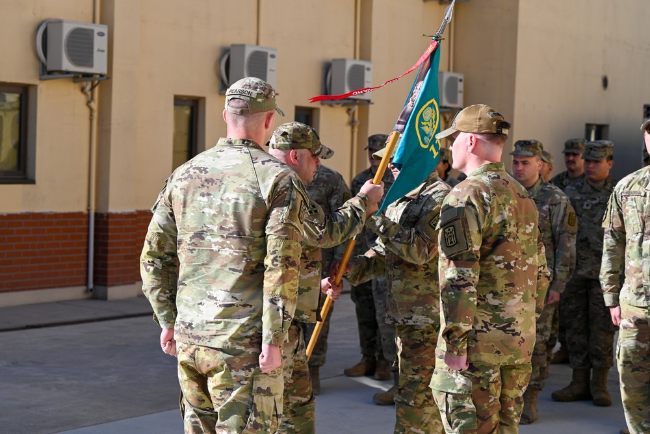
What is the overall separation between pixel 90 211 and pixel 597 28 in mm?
15258

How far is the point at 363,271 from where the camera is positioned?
909cm

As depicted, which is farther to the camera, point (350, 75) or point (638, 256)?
point (350, 75)

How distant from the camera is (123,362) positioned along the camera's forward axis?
43.9 ft

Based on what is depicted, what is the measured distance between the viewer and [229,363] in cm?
619

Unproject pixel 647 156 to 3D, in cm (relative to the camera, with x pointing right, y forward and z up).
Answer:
(313, 1485, 58)

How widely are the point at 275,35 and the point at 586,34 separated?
1039 cm

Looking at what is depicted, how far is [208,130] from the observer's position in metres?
20.9

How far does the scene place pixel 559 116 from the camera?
2966cm

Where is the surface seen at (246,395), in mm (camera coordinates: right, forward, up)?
(-316, 6173, -721)

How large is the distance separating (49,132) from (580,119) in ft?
49.9

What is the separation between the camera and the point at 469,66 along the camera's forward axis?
28.3 metres

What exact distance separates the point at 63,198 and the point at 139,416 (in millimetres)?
8265

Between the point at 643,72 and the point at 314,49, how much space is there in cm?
1257

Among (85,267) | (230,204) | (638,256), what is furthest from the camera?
(85,267)

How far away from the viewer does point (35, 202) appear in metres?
17.9

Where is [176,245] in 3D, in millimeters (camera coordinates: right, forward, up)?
(-653, 6718, -124)

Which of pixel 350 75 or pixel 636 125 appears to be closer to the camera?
pixel 350 75

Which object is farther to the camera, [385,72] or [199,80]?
[385,72]

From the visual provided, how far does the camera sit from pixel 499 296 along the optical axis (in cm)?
699

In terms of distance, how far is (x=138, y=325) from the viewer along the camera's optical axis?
1657 cm

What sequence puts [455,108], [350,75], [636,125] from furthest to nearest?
[636,125], [455,108], [350,75]

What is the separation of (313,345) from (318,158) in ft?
3.67
